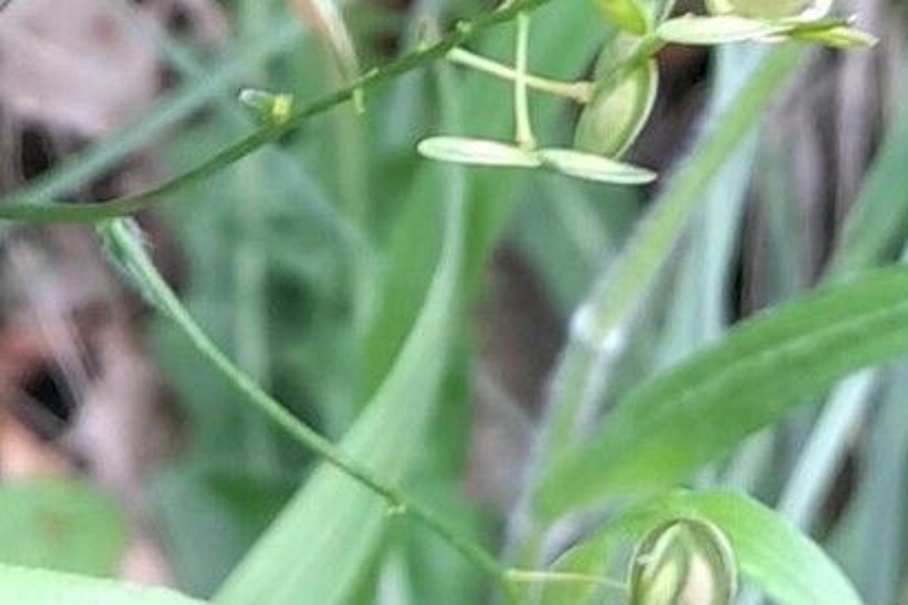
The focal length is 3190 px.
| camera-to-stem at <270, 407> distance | 5.4 inches |
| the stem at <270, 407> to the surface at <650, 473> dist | 1.1 inches |
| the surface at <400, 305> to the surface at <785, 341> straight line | 1.4 inches |
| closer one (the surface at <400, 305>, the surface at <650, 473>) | the surface at <650, 473> |
